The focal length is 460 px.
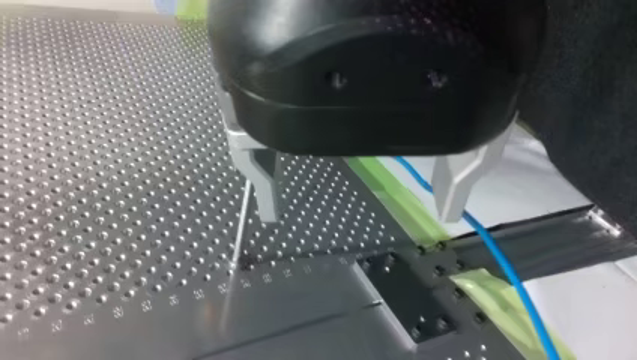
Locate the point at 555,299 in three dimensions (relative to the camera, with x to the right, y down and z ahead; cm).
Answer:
(23.4, 10.7, 46.4)

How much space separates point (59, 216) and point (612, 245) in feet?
2.082

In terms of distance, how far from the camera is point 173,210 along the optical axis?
441mm

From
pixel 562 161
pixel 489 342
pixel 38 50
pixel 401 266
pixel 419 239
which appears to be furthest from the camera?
pixel 562 161

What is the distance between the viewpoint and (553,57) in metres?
0.789

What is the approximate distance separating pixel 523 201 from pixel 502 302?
0.741 ft

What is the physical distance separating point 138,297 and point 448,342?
25.6cm

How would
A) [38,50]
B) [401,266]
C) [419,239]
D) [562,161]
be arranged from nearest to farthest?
[401,266] → [419,239] → [38,50] → [562,161]

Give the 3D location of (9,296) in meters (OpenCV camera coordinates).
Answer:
(-0.228, 0.074, 0.331)

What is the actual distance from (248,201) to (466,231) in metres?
0.282

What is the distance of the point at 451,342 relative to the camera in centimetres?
39.2

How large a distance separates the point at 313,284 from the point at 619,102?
20.58 inches

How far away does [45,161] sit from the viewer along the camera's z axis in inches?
17.92

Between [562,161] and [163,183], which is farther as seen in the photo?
[562,161]

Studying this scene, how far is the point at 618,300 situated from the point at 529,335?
0.155 meters

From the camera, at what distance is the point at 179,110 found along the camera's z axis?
1.948ft

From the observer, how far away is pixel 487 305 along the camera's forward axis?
435mm

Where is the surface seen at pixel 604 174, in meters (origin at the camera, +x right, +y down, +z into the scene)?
(0.404, -0.028, 0.660)

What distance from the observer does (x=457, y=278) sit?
45.7cm

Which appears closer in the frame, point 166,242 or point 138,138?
point 166,242

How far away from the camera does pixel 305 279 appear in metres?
0.410

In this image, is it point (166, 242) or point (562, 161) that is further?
point (562, 161)

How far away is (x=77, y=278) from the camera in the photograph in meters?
0.356
